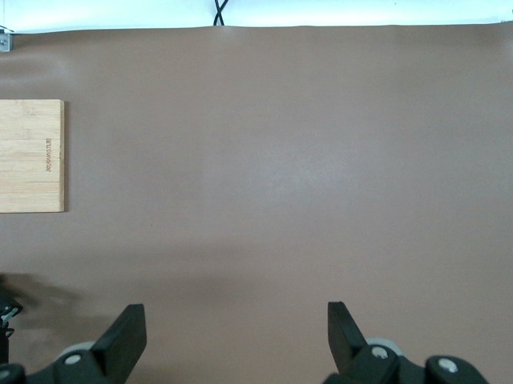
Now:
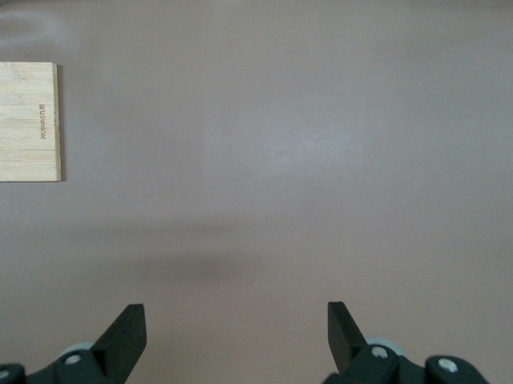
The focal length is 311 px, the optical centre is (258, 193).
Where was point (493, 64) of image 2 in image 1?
[478, 96]
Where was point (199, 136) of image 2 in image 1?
[199, 167]
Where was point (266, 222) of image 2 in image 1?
[264, 251]
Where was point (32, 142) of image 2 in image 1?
[37, 174]
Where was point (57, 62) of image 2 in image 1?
[64, 98]
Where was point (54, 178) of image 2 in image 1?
[57, 208]
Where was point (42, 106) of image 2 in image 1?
[48, 140]
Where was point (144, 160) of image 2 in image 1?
[145, 190]
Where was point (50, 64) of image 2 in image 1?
[58, 101]
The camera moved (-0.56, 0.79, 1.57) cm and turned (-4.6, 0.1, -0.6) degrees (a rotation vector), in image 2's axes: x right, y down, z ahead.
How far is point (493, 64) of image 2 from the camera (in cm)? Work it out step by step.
Same point in image 1: (478, 96)
Lens distortion: small
Without the rotation = (478, 96) rotated by (4.6, -0.1, 0.6) degrees = (485, 70)
Shift in x = 485 - 493 = -8 px, too small to triangulate
Estimated depth ≈ 64.7 cm
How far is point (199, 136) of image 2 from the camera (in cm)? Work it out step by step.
Same point in image 1: (199, 167)
Lens distortion: small
Without the rotation = (199, 167) rotated by (4.6, -0.1, 0.6) degrees = (198, 141)
Shift in y = 141 - 136 = 5 px, too small to triangulate
Estimated depth ≈ 64.4 cm
